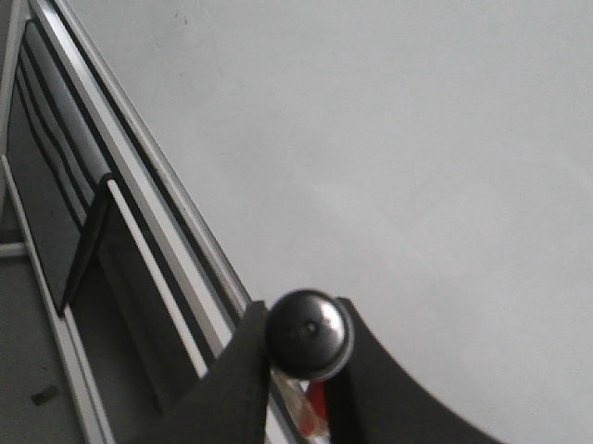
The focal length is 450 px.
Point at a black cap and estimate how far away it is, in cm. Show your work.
Location: (309, 332)
Edge pixels: (309, 289), (309, 378)
Apparent span = 378 - 289 = 89 px
Physical span: about 1.5 cm
Distance = focal length * physical span / apparent span = 450 * 1.5 / 89 = 7.6 cm
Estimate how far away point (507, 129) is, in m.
0.21
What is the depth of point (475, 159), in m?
0.22
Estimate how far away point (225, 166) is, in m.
0.37
